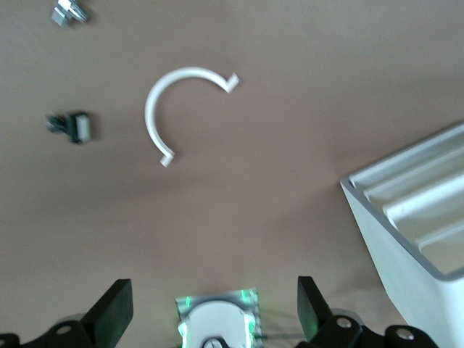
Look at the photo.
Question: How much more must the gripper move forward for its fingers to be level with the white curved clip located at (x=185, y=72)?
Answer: approximately 30.4 centimeters

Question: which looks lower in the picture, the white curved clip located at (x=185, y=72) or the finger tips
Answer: the finger tips

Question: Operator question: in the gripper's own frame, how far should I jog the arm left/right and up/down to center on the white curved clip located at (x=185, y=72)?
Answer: left by 6.8 centimeters / up by 20.4 centimeters

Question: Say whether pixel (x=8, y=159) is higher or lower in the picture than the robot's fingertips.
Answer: higher

